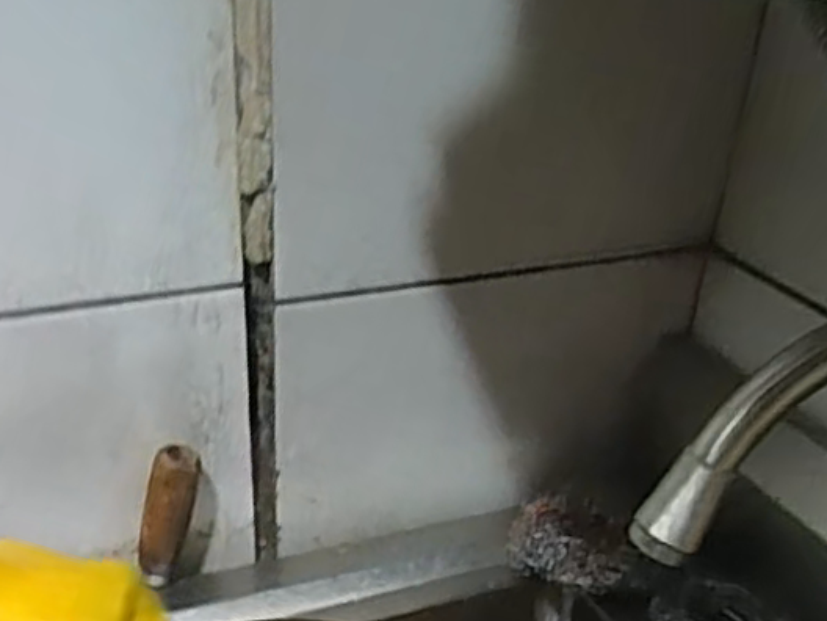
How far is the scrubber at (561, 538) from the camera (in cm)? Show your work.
Opposite edges: (508, 551), (629, 552)
Actual size ≈ 8.3 cm
Size in the image = √((629 − 508)² + (552 − 551)²) = 121 px
Focal length ≈ 1010 px
Depth = focal length × actual size ÷ size in the image = 1010 × 8.3 ÷ 121 = 69.3 cm
